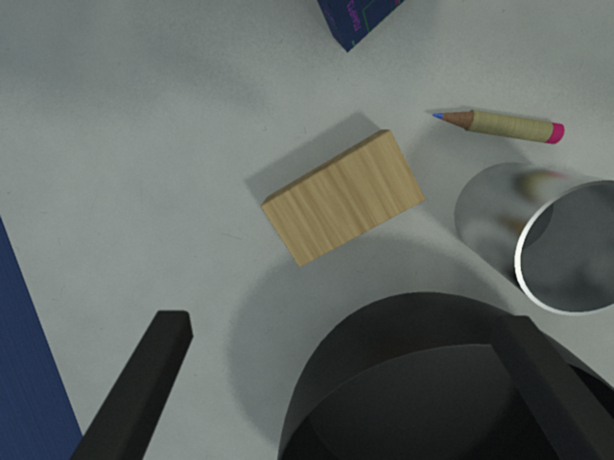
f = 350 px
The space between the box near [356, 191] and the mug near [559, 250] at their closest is 1.5 in.
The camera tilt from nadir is 17°.
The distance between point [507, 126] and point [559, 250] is 4.0 in.
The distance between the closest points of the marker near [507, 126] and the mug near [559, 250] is 0.7 in.
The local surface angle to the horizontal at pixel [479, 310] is 83°.
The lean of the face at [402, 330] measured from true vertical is 3°.
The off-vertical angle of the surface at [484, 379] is 90°.
